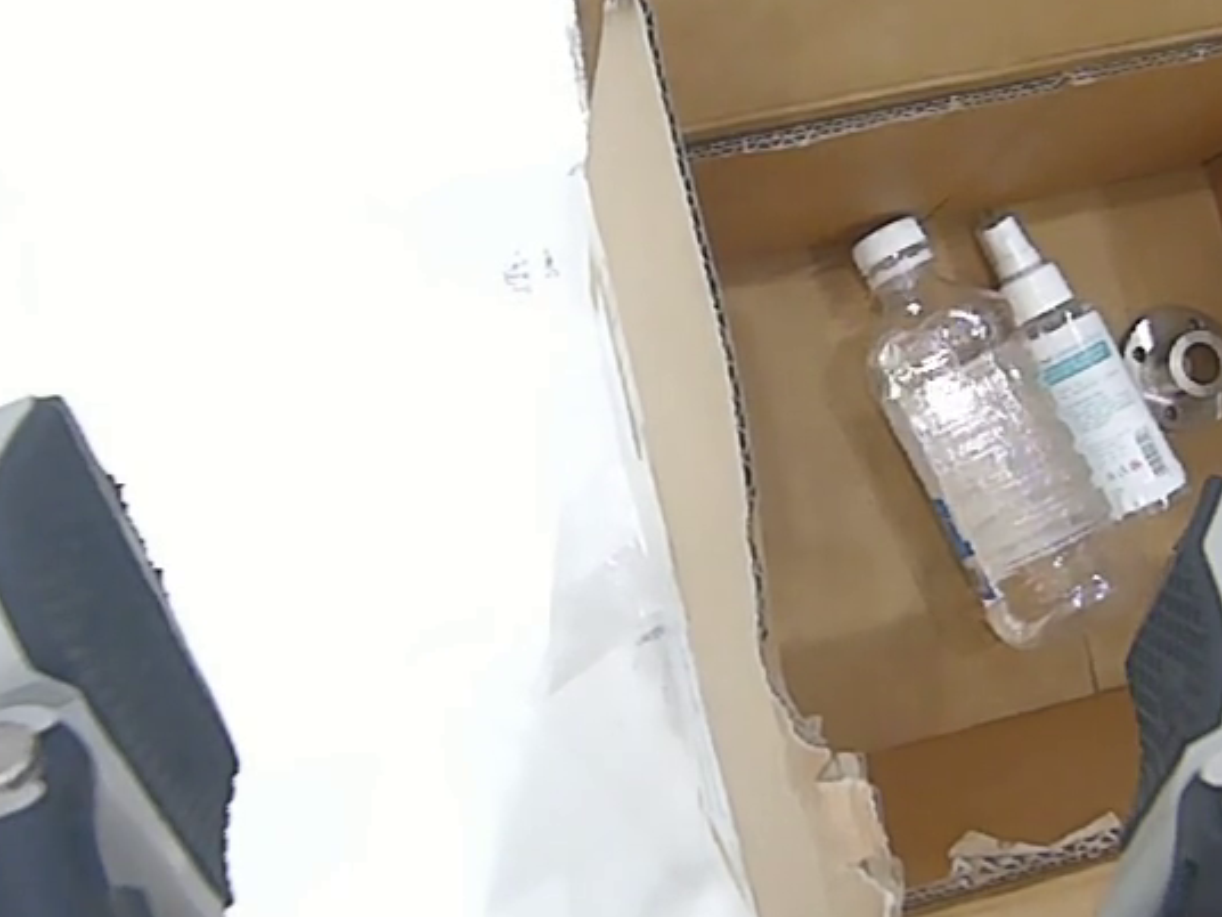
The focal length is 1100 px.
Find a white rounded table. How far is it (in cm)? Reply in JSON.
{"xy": [33, 87], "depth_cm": 47.2}
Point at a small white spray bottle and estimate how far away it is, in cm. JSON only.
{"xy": [1074, 359], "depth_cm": 45.2}
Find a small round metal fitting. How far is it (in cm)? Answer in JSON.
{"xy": [1182, 359], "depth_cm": 48.6}
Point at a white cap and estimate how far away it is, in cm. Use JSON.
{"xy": [894, 249], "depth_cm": 44.8}
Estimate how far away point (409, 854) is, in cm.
45.7
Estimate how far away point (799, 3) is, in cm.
30.2
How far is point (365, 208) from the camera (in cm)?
48.0
